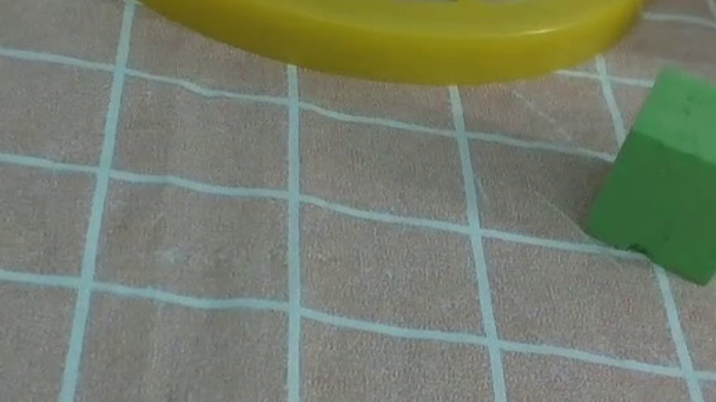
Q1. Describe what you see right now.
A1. I see a green block at the right and part of a curved yellow object at the top, both on a brownish surface with a pale grid pattern.

Q2. From the surface at (x=116, y=83), how far is the surface at (x=574, y=202) in cm?
A2. 12.8 centimeters.

Q3. How long would a straight line from the surface at (x=333, y=102) to the green cube seen at (x=691, y=173) be in cm?
A3. 9.7 centimeters.

Q4. Where along the depth axis is the green cube seen at (x=691, y=173), counting from the camera in cm?
A4. 32.0 centimeters.

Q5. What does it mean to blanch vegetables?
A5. Boiling them briefly, then cooling them in ice water.

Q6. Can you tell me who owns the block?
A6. I can't tell who owns it from the picture.

Q7. how far apart the surface at (x=559, y=36) and the surface at (x=431, y=370)
(in cm)
A7. 13.5 centimeters.

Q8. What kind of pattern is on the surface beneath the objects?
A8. It has a grid of pale, slightly wavy lines on a brownish background.

